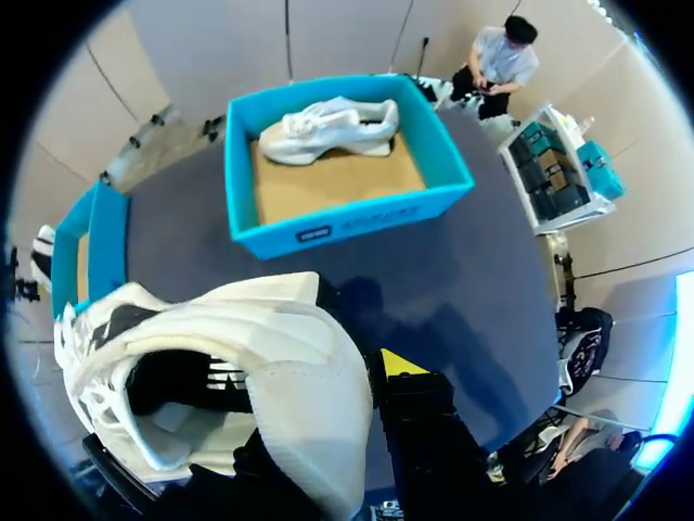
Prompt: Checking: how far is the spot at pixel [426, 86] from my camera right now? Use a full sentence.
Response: The z-distance from the camera to the spot at pixel [426, 86] is 144.6 centimeters.

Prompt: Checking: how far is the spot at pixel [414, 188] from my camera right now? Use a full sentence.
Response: The z-distance from the camera to the spot at pixel [414, 188] is 46.2 centimeters.

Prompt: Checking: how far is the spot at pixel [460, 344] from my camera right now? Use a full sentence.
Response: The z-distance from the camera to the spot at pixel [460, 344] is 42.3 centimeters.

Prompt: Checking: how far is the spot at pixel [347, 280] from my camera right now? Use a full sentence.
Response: The z-distance from the camera to the spot at pixel [347, 280] is 41.3 centimeters.

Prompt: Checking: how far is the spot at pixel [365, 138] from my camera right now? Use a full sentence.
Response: The z-distance from the camera to the spot at pixel [365, 138] is 39.5 centimeters.

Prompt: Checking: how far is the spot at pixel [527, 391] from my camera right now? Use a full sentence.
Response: The z-distance from the camera to the spot at pixel [527, 391] is 42.9 centimeters.

